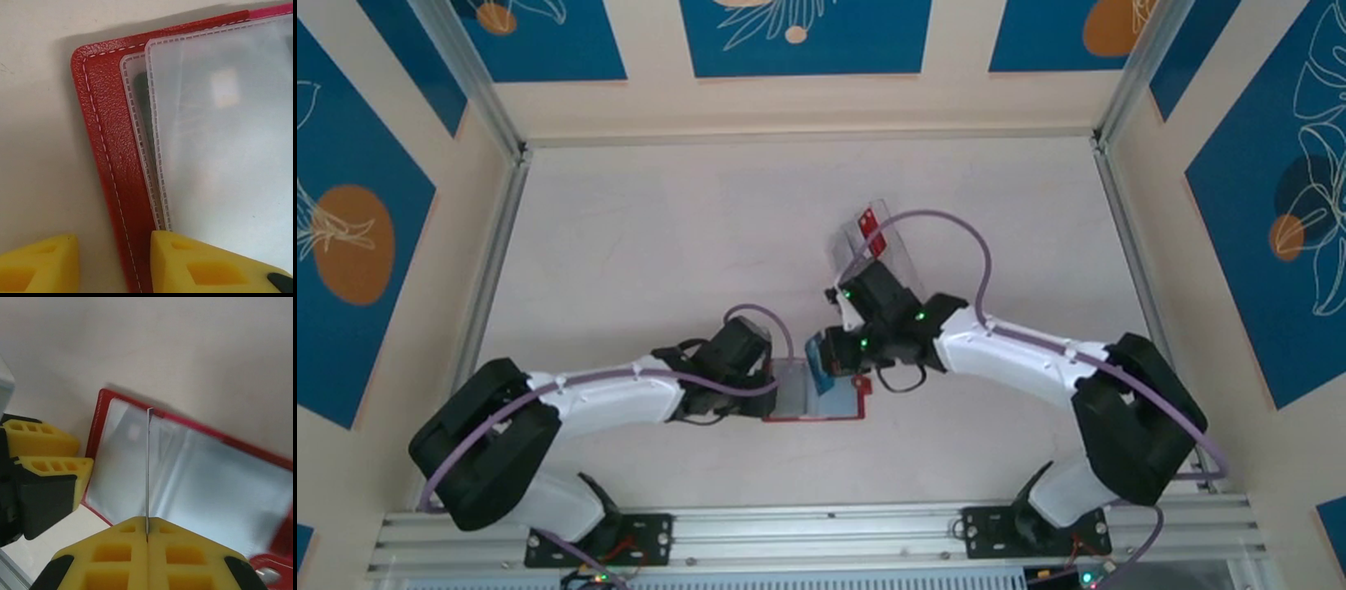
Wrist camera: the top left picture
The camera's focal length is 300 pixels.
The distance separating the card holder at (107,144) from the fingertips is 0.033 m.
